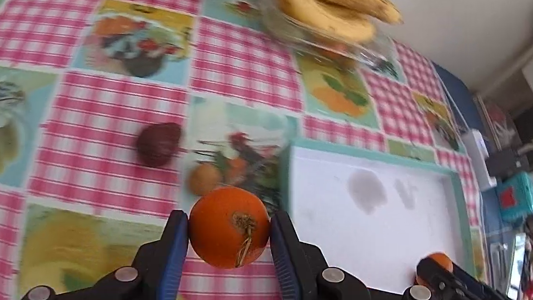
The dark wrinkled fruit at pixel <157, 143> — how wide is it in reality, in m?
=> 0.034
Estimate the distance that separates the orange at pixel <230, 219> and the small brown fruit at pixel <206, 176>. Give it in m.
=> 0.120
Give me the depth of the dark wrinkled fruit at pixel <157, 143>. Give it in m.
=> 0.220
